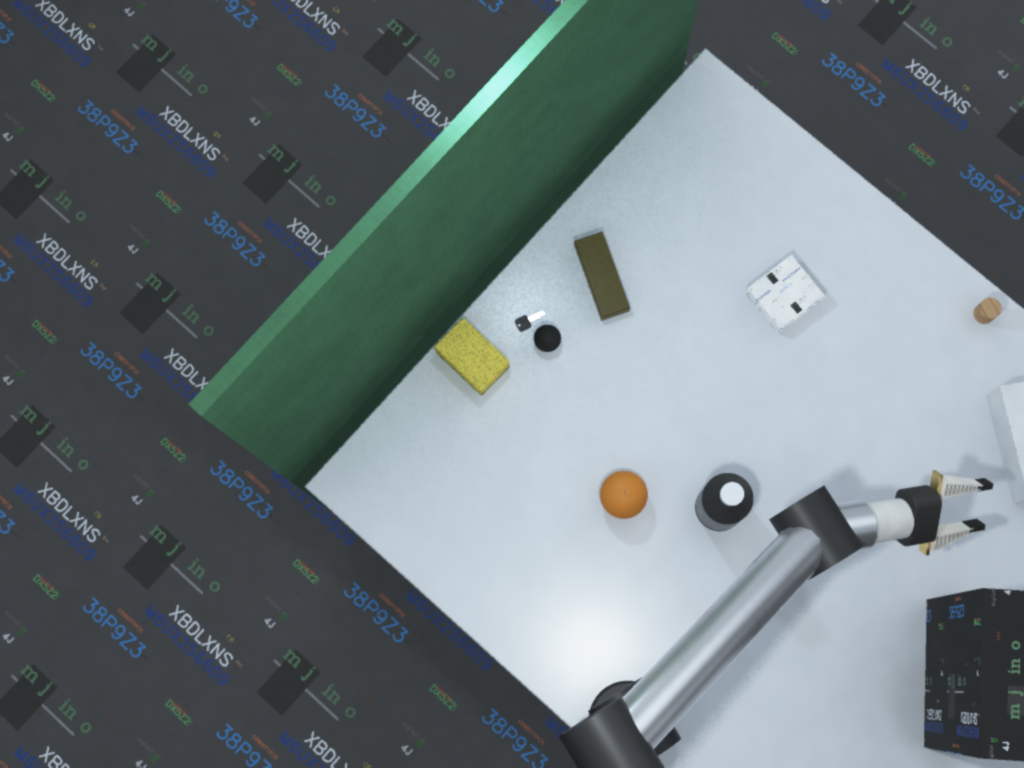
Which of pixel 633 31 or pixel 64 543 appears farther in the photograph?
pixel 64 543

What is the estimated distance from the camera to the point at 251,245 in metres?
3.259

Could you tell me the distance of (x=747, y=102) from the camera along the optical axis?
7.825 ft

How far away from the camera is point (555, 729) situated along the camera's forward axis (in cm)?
307.6

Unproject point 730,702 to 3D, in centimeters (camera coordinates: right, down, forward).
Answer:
(30.1, 43.8, 223.3)

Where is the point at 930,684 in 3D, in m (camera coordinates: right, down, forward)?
(0.567, 0.407, 2.197)

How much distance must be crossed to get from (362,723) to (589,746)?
4.540 feet

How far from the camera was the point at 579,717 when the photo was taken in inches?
87.98

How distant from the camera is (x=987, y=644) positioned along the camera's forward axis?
76.57 inches

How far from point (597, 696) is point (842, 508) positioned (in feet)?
1.427

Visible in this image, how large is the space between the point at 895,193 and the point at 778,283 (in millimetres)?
1044

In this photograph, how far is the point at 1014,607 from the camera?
1.952m

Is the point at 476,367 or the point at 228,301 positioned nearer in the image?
the point at 476,367

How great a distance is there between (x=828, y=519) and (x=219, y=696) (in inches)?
59.48

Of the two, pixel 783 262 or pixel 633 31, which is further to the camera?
pixel 783 262

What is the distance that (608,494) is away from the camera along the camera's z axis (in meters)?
2.233

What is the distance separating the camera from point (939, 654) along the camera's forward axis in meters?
2.156
